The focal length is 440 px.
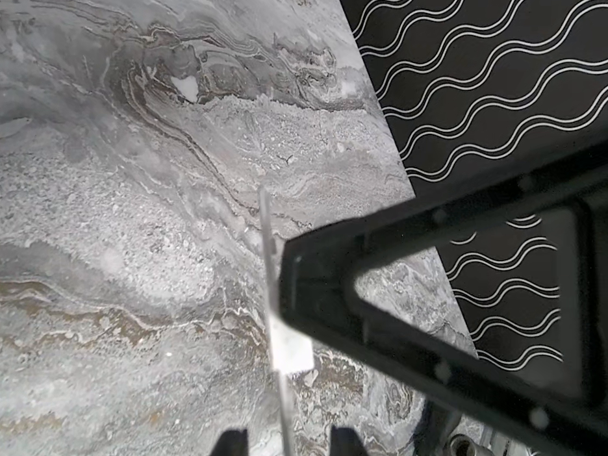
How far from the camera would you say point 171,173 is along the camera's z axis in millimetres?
261

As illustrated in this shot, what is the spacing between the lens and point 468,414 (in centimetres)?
9.2

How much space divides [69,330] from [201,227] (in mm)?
96

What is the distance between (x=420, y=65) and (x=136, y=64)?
398 millimetres

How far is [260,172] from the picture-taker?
0.33 metres

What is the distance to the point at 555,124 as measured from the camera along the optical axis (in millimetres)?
489

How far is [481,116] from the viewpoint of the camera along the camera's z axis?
529 mm

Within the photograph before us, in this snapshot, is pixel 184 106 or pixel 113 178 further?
pixel 184 106

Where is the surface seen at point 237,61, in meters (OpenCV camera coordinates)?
(-0.053, -0.124, 0.338)

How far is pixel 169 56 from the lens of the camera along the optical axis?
0.28 meters

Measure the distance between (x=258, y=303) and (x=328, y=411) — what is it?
9.2 centimetres

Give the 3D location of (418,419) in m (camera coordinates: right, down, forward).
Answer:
(0.104, 0.163, 0.409)

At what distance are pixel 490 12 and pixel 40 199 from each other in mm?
500

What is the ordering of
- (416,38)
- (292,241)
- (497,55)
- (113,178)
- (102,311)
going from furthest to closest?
(416,38), (497,55), (113,178), (102,311), (292,241)

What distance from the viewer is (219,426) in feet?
0.80

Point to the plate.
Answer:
(289, 348)

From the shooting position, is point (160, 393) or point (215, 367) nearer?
point (160, 393)

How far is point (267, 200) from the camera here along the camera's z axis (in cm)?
32.0
